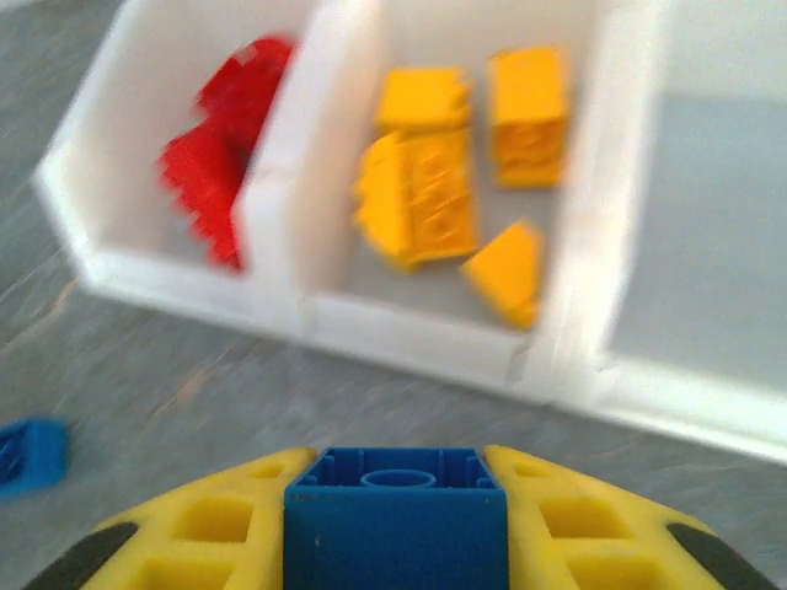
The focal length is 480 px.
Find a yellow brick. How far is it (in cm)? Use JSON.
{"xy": [529, 103], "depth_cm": 20.8}
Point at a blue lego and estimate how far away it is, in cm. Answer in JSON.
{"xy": [411, 519], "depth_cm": 6.9}
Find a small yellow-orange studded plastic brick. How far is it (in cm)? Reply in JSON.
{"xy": [504, 271], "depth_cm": 20.2}
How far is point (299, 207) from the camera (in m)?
0.191
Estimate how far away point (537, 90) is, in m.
0.209
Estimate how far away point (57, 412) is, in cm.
27.1
